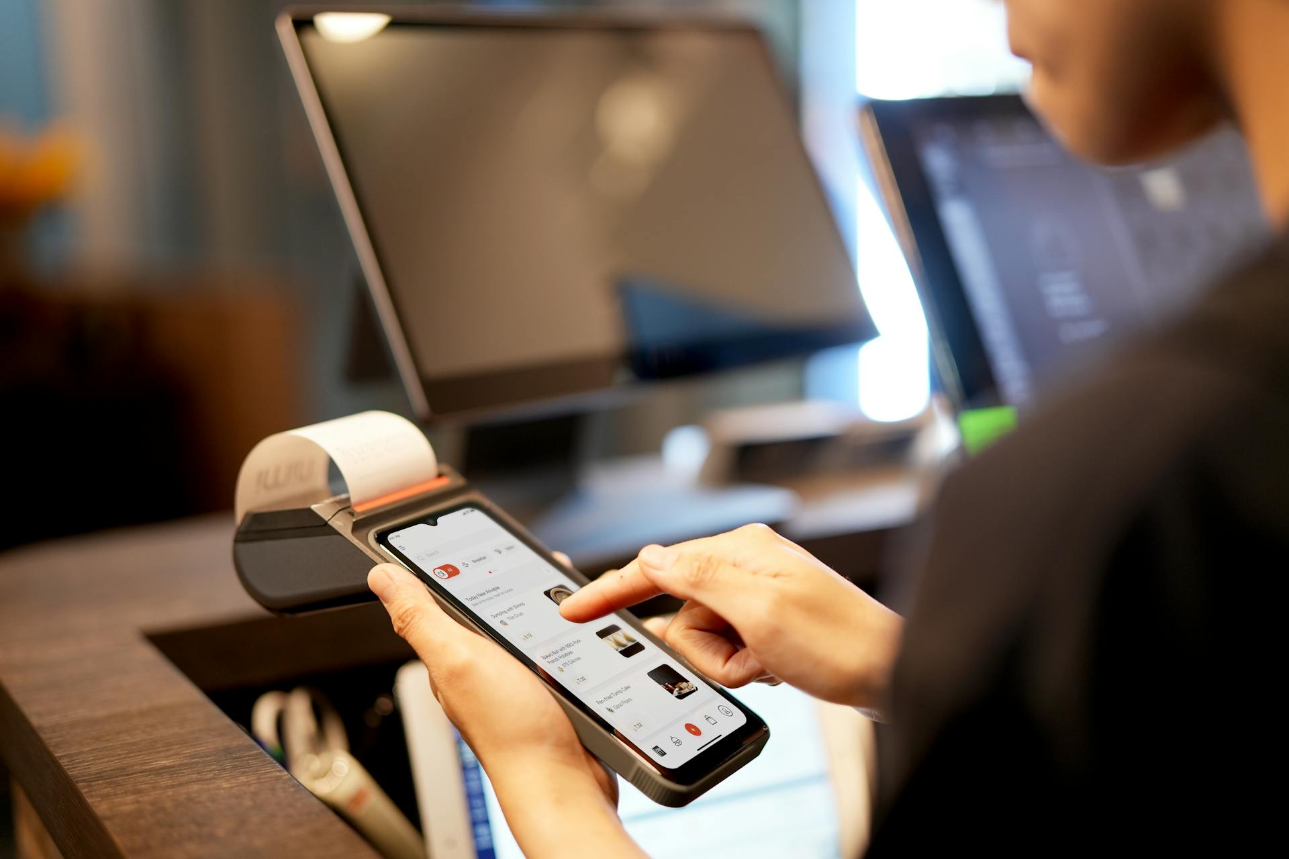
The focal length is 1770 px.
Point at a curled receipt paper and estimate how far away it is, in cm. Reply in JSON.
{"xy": [354, 453], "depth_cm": 67.4}
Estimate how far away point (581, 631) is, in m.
0.660
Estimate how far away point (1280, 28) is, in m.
0.490
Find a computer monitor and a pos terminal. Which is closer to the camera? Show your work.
Computer monitor: pixel (573, 201), depth ≈ 97.0 cm
Pos terminal: pixel (477, 594), depth ≈ 65.4 cm
Compare the depths: 65.4 < 97.0
Answer: pos terminal
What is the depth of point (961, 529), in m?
0.461
